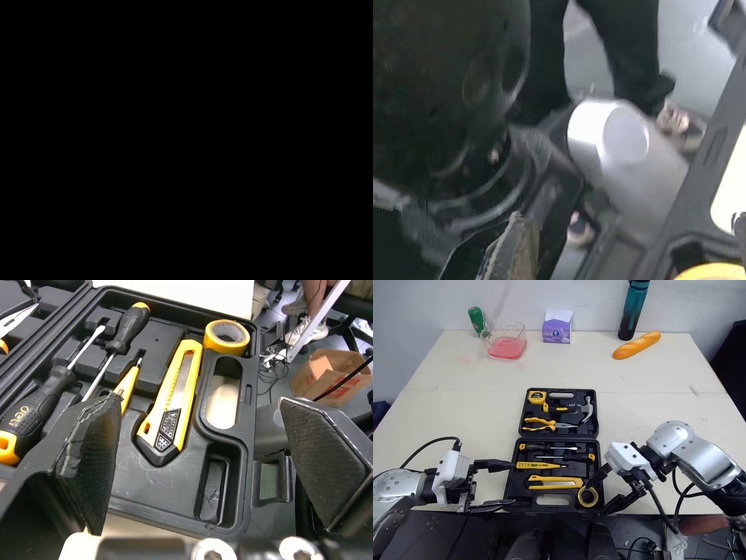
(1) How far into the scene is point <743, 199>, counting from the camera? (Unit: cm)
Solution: ~19.8 centimeters
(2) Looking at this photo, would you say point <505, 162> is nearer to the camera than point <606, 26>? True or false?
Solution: True
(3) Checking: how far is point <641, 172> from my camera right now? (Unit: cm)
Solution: ~40.7 centimeters
